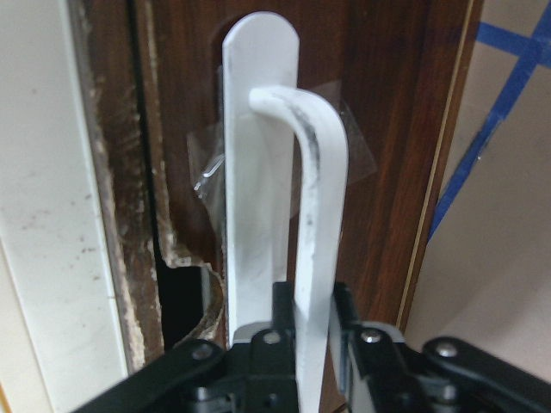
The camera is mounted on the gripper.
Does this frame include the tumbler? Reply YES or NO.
NO.
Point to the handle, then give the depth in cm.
(318,197), 12cm
